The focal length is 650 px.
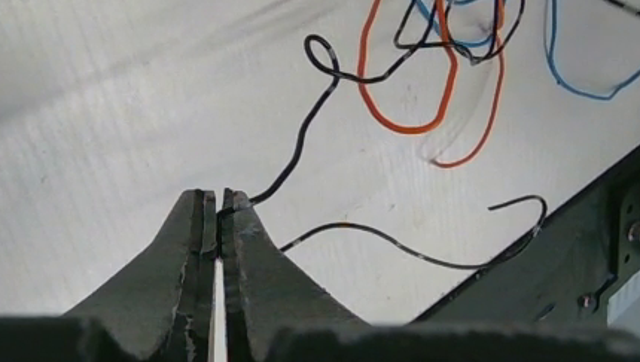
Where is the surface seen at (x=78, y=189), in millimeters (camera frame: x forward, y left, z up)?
(192, 74, -3)

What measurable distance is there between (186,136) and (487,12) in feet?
0.494

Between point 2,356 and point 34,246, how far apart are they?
17.3 centimetres

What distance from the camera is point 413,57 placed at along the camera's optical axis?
267mm

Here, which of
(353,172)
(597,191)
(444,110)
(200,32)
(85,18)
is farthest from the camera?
(597,191)

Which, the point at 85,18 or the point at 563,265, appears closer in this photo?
the point at 85,18

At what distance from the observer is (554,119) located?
0.350 m

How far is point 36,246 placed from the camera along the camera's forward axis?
0.621 ft

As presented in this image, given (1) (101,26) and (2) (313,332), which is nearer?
(2) (313,332)

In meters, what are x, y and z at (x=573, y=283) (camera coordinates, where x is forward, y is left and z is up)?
(0.426, -0.153, -0.062)

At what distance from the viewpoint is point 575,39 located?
338 mm

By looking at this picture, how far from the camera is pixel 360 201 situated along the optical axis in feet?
0.907

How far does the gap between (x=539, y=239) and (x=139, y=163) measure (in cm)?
25.5

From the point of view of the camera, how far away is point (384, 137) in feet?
0.894

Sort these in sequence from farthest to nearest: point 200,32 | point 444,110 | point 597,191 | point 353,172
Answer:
point 597,191 > point 444,110 > point 353,172 > point 200,32

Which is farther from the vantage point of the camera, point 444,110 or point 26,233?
point 444,110

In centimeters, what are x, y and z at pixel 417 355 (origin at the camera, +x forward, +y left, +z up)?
(3.4, -0.5, -0.9)

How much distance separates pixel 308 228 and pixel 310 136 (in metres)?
0.039

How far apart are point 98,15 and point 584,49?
259mm

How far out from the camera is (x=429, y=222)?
312 mm

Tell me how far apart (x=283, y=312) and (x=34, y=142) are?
0.417 ft

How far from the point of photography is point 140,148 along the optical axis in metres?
0.201

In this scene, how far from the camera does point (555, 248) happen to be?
1.300ft
